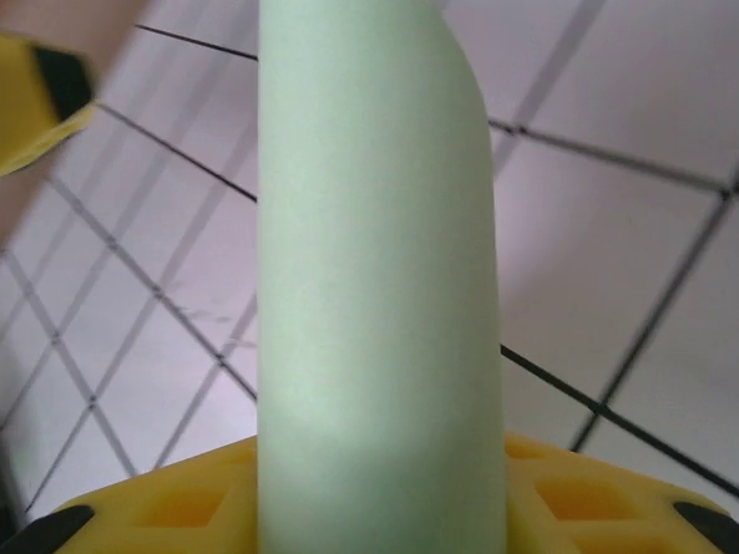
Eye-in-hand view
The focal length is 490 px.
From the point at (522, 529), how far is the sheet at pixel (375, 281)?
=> roughly 35 millimeters
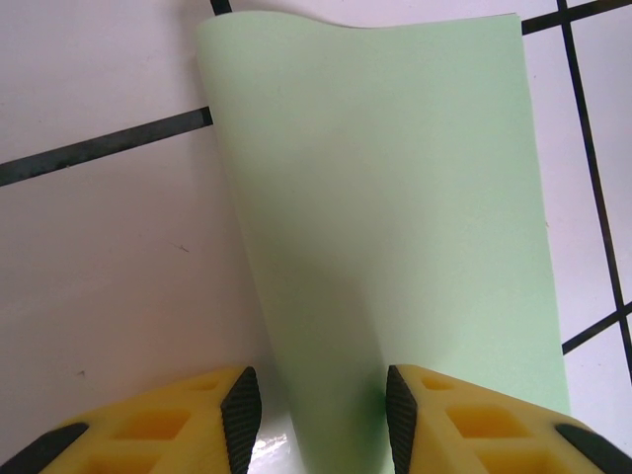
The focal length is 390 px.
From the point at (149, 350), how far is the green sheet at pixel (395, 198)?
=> roughly 69 millimeters
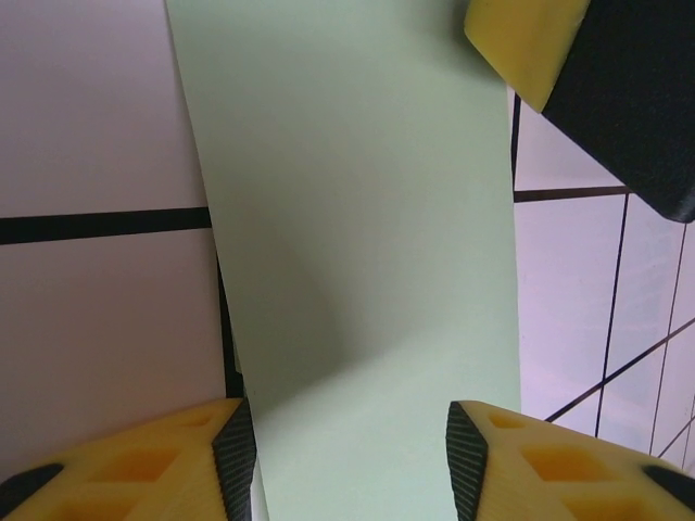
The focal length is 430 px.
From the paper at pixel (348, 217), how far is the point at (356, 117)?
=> roughly 23 millimeters
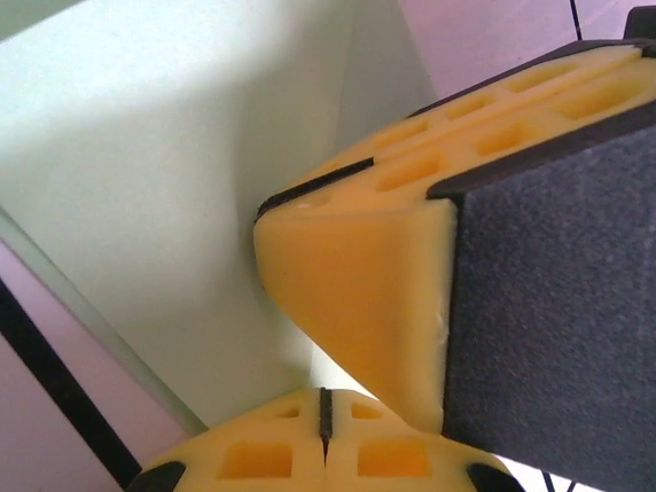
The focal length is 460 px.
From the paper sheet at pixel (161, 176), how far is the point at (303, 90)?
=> roughly 35 millimeters
